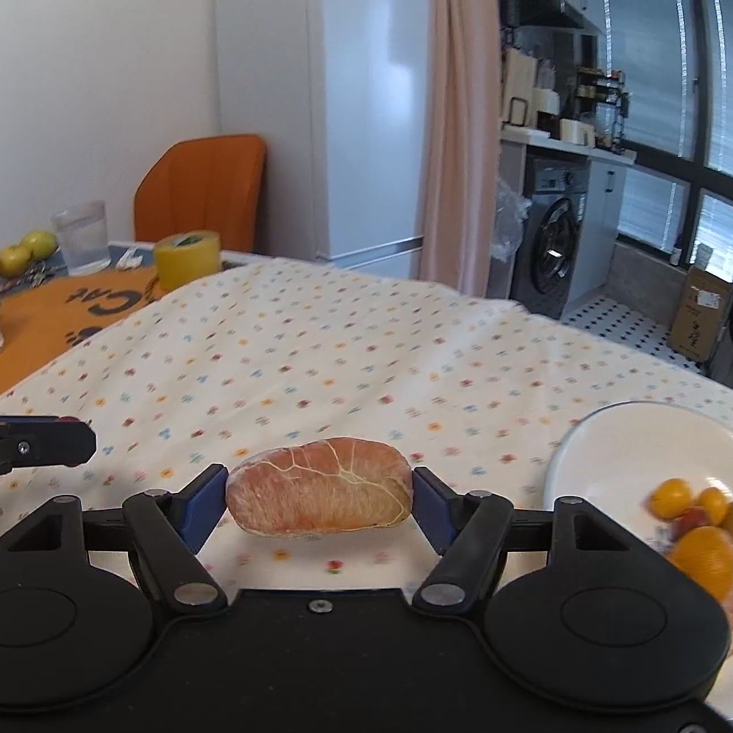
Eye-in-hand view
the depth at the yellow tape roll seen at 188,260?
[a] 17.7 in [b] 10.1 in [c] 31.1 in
a
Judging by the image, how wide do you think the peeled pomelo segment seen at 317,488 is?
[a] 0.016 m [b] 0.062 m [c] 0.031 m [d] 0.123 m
c
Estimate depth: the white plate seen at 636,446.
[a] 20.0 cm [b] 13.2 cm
a
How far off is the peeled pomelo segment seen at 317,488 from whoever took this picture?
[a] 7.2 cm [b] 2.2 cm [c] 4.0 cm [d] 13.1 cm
d
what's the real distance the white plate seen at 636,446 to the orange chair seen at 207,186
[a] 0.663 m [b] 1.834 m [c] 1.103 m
c
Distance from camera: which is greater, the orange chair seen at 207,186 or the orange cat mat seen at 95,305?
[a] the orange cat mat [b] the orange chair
b
